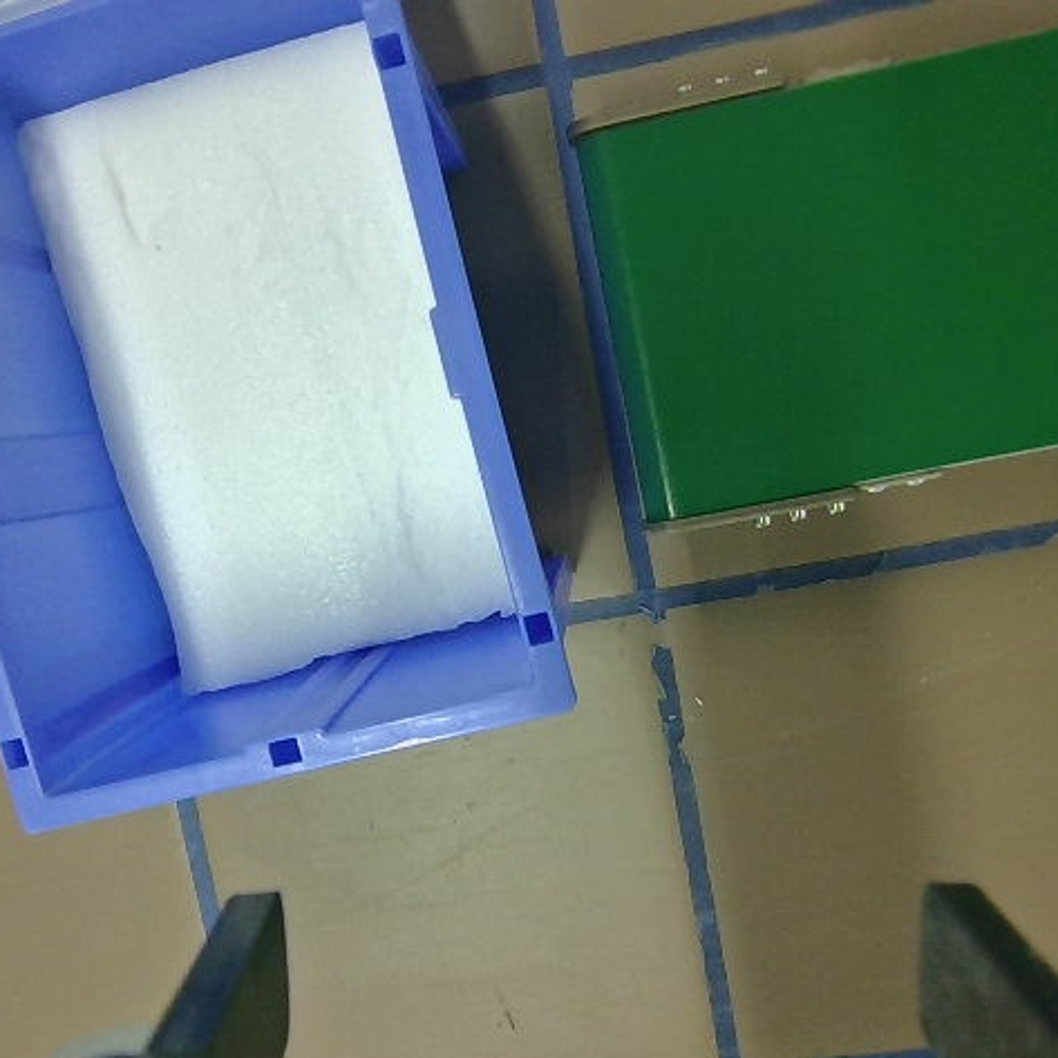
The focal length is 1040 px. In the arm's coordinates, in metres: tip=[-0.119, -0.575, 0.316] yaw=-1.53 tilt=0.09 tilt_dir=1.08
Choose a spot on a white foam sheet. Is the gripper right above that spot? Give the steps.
White foam sheet: at (227, 213)
Spot straight below the gripper: (598, 615)
Offset right in the image ≈ -0.154 m
Offset up in the image ≈ 0.178 m
Image right, in the arm's axes = (cos(yaw), sin(yaw)) = (cos(-1.53), sin(-1.53)) = (0.041, -0.999)
Image up, in the arm's axes = (-sin(yaw), cos(yaw)) = (0.999, 0.041)
Move = offset right × image right + offset up × image up = -0.154 × (0.041, -0.999) + 0.178 × (0.999, 0.041) = (0.172, 0.161) m
Target = tip + move = (-0.119, -0.575) + (0.172, 0.161) = (0.053, -0.414) m
Distance to move = √(0.172² + 0.161²) = 0.236 m
Lined up (within 0.02 m)? 0.236 ≥ 0.02, so no
